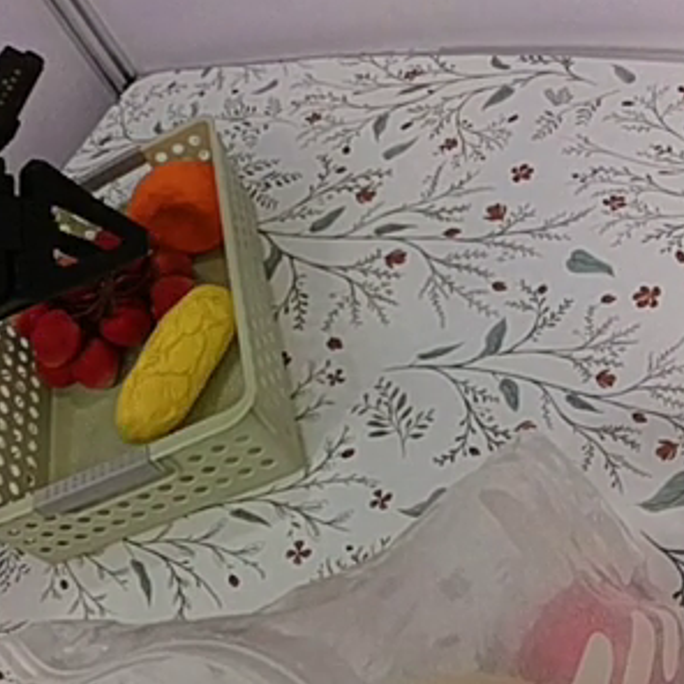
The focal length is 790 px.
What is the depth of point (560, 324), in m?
0.45
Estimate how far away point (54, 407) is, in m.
0.57
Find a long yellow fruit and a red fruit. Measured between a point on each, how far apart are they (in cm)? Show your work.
Long yellow fruit: at (192, 336), depth ≈ 48.8 cm
Red fruit: at (58, 336), depth ≈ 52.0 cm
Difference in the image plane ≈ 10.3 cm
Depth difference = 52.0 - 48.8 = 3.2 cm
Straight-line distance = sqrt(difference in the image plane^2 + depth difference^2) = sqrt(10.3^2 + 3.2^2) = 10.8 cm
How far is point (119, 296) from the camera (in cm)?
53.7
